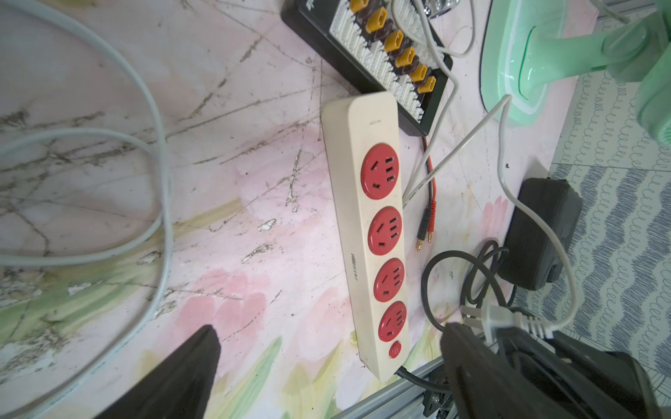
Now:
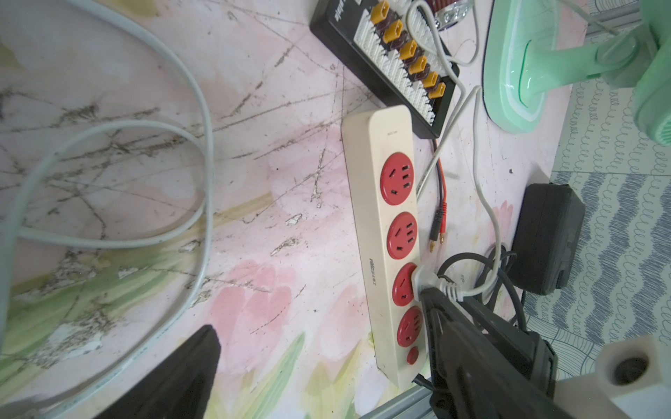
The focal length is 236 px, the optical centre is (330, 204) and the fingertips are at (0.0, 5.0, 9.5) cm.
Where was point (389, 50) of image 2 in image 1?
[372, 41]
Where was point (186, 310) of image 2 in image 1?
[148, 322]
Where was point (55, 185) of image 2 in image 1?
out of view
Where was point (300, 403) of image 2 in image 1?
[278, 403]
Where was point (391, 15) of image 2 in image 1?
[374, 2]
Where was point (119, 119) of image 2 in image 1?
[55, 127]
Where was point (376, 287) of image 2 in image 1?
[357, 282]
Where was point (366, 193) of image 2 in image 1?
[346, 188]
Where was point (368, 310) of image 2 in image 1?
[352, 310]
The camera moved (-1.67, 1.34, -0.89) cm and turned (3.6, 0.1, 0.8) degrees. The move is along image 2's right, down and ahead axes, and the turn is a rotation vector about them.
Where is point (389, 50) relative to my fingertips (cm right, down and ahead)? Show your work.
In image 1: (372, 41)
Lens distortion: small
Corrected for the turn = (372, 41) rotated by (-3.6, -0.1, -0.8) degrees = (368, 62)
Shift in x = 368 − 389 = -21 px
Pixels from centre = 368 − 330 = 38 px
Depth = (focal length × move right − pixels from centre × move ahead) ÷ shift = (236 × (-1.67) − 38 × (-0.89)) ÷ (-21) = (-394.12 − (-33.82)) ÷ (-21) = -360.3 ÷ (-21) = 17.2 cm
Right of the camera ≈ 4.3 cm
Down from the camera ≈ -10.6 cm
From the fingertips = (right, down, depth) − fingertips = (4.3, -10.6, 17.2) − (0.0, 5.0, 9.5) = (4.3, -15.6, 7.7) cm
Would the fingertips close on that exact spot? no
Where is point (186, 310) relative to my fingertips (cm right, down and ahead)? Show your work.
In image 1: (148, 322)
Lens distortion: small
Corrected for the turn = (148, 322) rotated by (-3.6, -0.1, -0.8) degrees = (143, 344)
Shift in x = 143 − 186 = -43 px
Pixels from centre = 143 − 330 = -187 px
Depth = (focal length × move right − pixels from centre × move ahead) ÷ shift = (236 × (-1.67) − (-187) × (-0.89)) ÷ (-43) = (-394.12 − 166.43) ÷ (-43) = -560.55 ÷ (-43) = 13.0 cm
Right of the camera ≈ -8.0 cm
Down from the camera ≈ 5.5 cm
From the fingertips = (right, down, depth) − fingertips = (-8.0, 5.5, 13.0) − (0.0, 5.0, 9.5) = (-8.0, 0.5, 3.5) cm
Would the fingertips close on that exact spot? no
